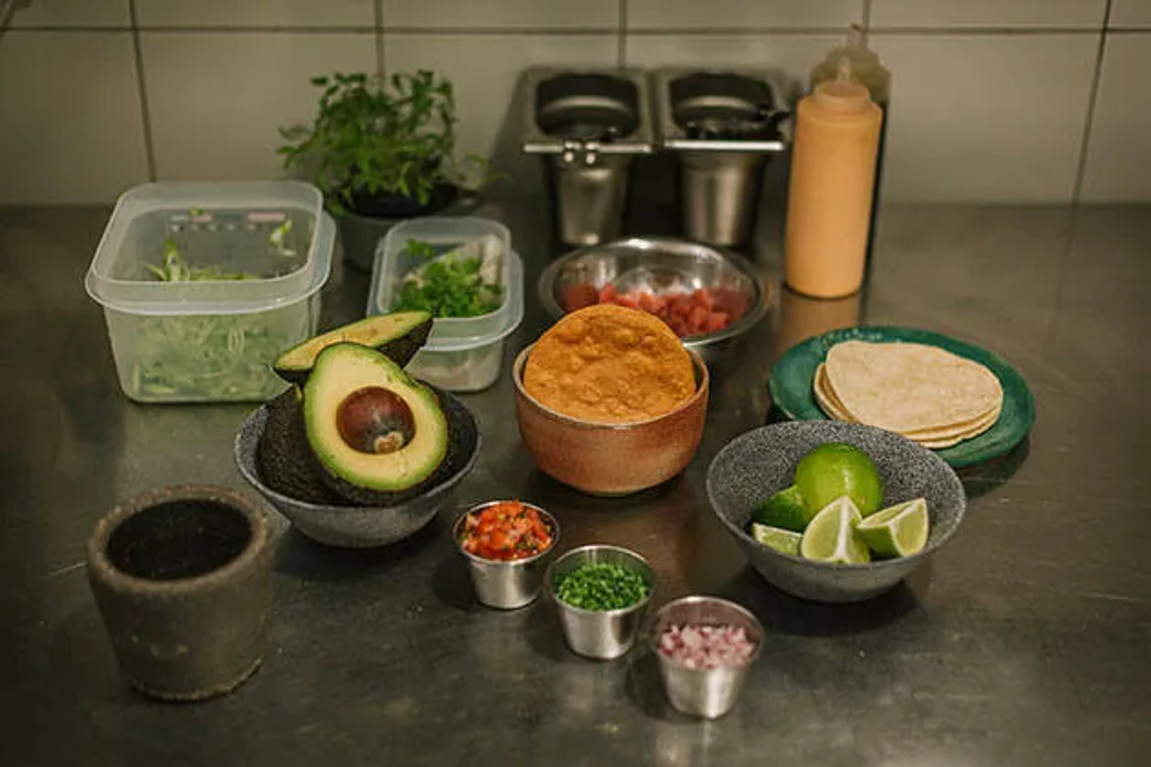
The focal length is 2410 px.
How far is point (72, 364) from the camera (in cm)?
179.1
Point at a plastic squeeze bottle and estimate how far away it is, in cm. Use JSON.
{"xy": [832, 189], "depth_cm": 183.9}
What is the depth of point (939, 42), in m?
1.979
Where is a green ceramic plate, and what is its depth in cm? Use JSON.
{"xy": [956, 455], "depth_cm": 164.6}
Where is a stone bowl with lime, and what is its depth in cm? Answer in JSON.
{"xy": [834, 506], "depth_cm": 152.4}
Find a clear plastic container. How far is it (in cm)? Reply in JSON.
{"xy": [211, 285], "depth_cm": 168.4}
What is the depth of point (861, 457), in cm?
156.2
